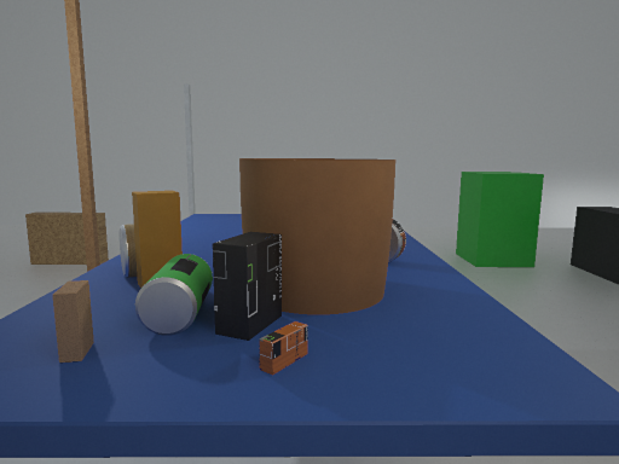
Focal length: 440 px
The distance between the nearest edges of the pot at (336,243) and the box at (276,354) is 0.099 m.
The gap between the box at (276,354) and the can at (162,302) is 0.109 m.
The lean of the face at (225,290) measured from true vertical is 0 deg.
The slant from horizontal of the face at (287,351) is 90 deg.
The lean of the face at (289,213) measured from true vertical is 2 deg.
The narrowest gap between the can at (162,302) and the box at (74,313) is 0.042 m.
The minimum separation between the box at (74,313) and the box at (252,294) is 0.125 m.
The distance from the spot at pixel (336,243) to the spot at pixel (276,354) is 0.174 m.
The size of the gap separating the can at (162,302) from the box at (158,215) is 0.060 m.
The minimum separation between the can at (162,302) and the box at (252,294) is 0.018 m.
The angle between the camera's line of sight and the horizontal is 10 deg.
